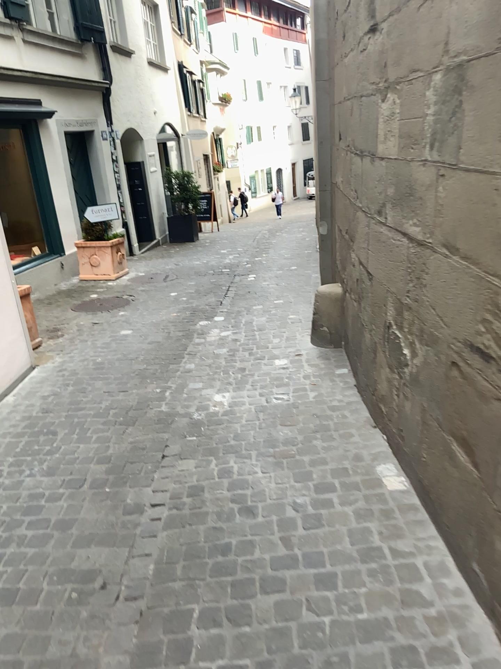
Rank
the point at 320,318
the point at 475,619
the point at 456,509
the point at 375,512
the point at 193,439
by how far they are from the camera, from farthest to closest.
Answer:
the point at 320,318
the point at 193,439
the point at 375,512
the point at 456,509
the point at 475,619

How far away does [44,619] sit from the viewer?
196cm

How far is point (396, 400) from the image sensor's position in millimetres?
2637

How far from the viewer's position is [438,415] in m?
2.05

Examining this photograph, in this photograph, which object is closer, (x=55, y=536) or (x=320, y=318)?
(x=55, y=536)

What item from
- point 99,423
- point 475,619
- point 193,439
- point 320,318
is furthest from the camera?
point 320,318

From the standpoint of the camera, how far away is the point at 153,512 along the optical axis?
2506mm

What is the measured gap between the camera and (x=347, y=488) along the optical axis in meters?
2.51

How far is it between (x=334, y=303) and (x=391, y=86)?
2.12 metres

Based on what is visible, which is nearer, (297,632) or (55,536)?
(297,632)

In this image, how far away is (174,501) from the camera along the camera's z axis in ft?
8.42

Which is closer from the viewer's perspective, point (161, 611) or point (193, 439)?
point (161, 611)

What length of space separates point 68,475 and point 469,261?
7.15 feet

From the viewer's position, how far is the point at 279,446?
2.94 m

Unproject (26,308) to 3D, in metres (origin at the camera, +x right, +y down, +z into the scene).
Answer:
(-1.78, -0.15, 4.43)

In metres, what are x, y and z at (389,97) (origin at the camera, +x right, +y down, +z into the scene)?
(0.62, -1.02, 2.47)

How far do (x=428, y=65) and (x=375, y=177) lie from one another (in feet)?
2.72

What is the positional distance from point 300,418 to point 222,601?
54.7 inches

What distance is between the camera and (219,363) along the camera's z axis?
13.8 ft

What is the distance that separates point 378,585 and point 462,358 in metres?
0.85

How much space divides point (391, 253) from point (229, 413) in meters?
1.42

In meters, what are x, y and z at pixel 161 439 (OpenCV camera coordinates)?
(-0.50, 0.64, 3.16)

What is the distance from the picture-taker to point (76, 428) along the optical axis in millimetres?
3330
